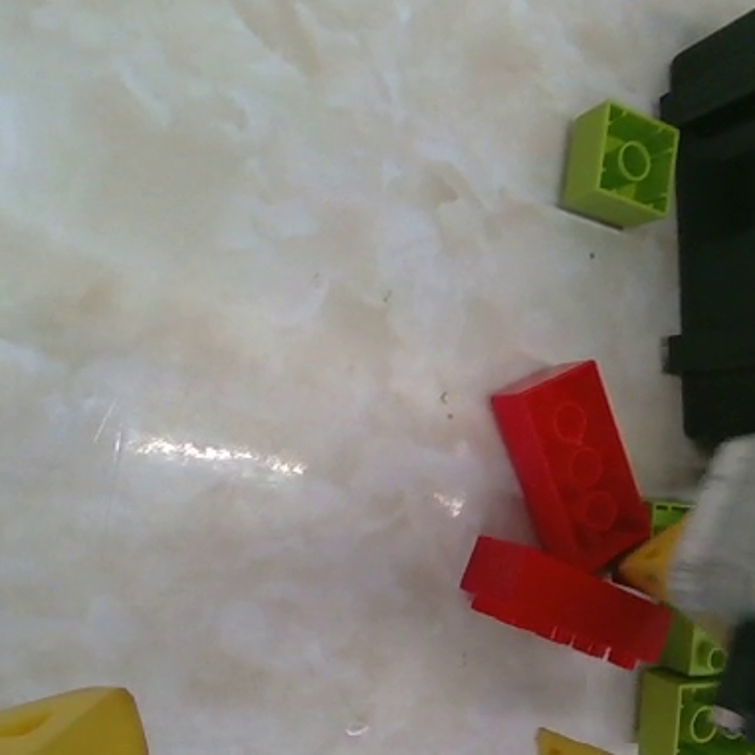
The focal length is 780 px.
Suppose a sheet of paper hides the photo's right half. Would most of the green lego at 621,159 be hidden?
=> yes
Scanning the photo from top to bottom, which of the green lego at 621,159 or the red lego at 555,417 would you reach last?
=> the red lego
